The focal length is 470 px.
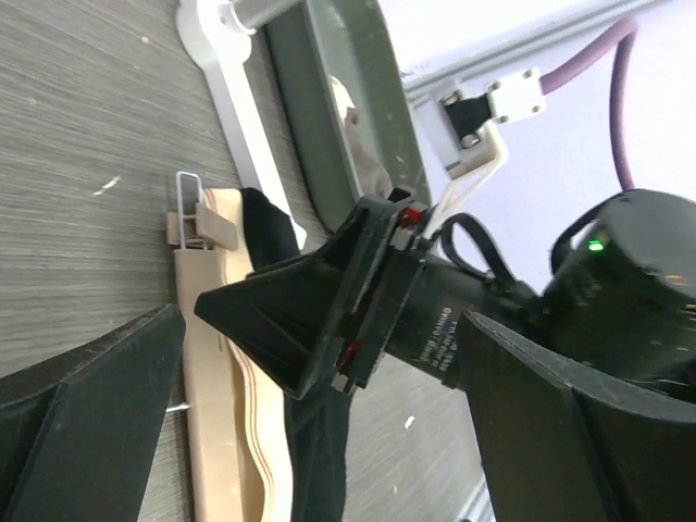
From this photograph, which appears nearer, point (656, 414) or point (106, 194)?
point (656, 414)

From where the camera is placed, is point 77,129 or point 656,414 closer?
point 656,414

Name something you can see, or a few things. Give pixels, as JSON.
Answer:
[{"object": "hanger", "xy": [213, 424]}]

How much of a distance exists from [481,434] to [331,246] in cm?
10.5

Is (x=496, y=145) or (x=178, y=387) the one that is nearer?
(x=496, y=145)

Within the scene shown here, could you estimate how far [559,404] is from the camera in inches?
3.36

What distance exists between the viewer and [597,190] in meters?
0.810

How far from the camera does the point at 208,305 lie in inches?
9.69

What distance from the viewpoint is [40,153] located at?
0.773ft

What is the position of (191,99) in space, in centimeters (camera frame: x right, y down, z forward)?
(-11.9, -12.3, 35.2)

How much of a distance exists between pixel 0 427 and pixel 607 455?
0.089 m

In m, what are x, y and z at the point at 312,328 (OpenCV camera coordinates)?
(-0.017, 0.033, 0.228)

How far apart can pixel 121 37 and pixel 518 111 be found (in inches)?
10.19

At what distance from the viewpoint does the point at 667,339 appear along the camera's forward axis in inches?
6.39

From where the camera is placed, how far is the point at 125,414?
10.4cm

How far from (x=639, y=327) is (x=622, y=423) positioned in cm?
11.2

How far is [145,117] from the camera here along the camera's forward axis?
306 mm

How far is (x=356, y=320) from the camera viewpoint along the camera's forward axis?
220mm
